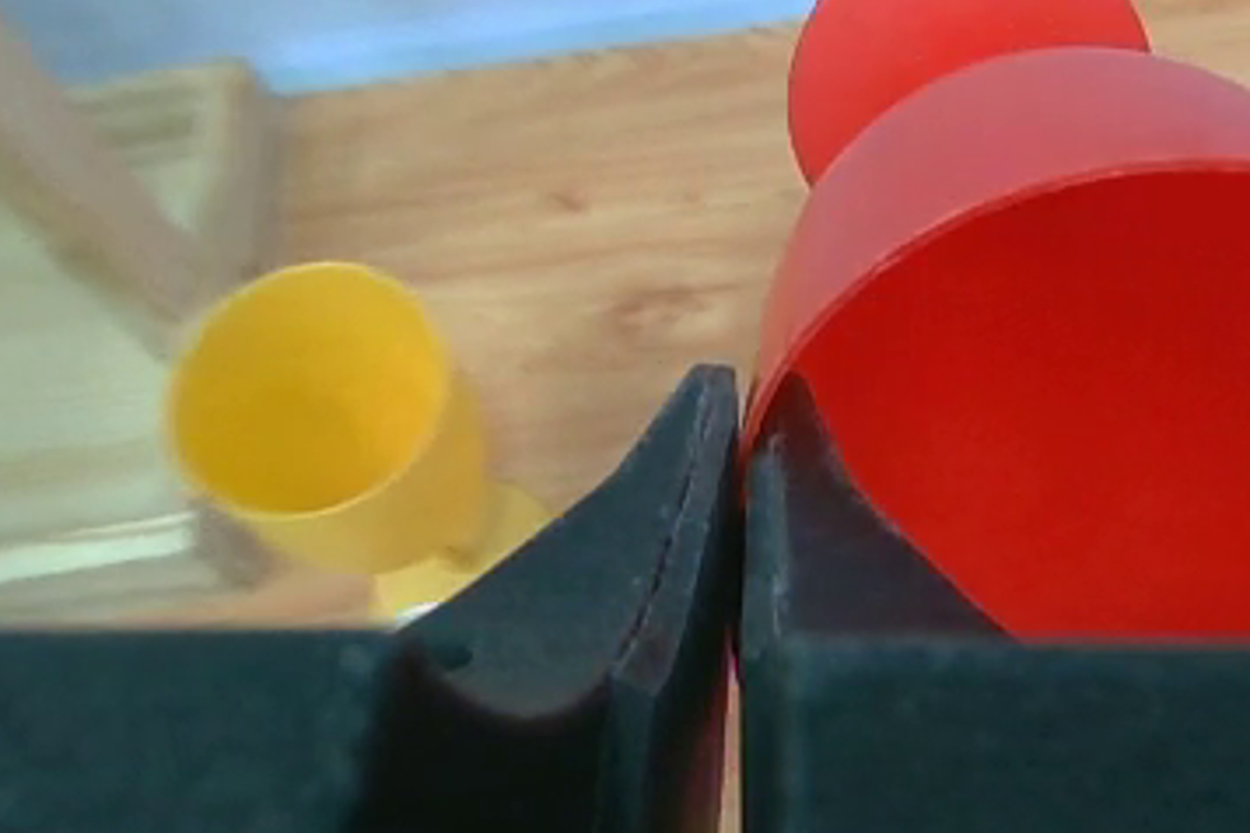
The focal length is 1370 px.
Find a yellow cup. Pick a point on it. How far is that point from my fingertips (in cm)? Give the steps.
Where the fingertips would meet: at (746, 408), depth ≈ 14.9 cm
Yellow cup: at (320, 414), depth ≈ 44.7 cm
Forward = object depth − fingertip depth = 44.7 − 14.9 = 29.8 cm
Right of the fingertips ≈ -15.3 cm
Down from the fingertips ≈ 4.2 cm
Total distance = √(forward² + right² + down²) = √(29.8² + (-15.3)² + 4.2²) = 33.8 cm
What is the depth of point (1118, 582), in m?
0.17
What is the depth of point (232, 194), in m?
0.58
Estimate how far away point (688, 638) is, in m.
0.08
